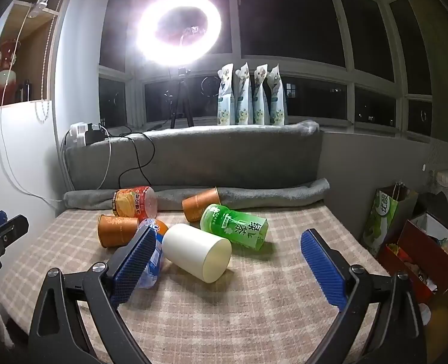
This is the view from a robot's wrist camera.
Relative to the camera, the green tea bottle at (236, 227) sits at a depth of 31 centimetres.
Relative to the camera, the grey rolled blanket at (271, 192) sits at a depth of 43 centimetres.
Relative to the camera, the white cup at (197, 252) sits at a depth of 23 centimetres.
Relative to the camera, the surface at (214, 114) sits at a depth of 118 centimetres.
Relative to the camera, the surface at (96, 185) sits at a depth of 50 centimetres.
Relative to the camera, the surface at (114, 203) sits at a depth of 38 centimetres.
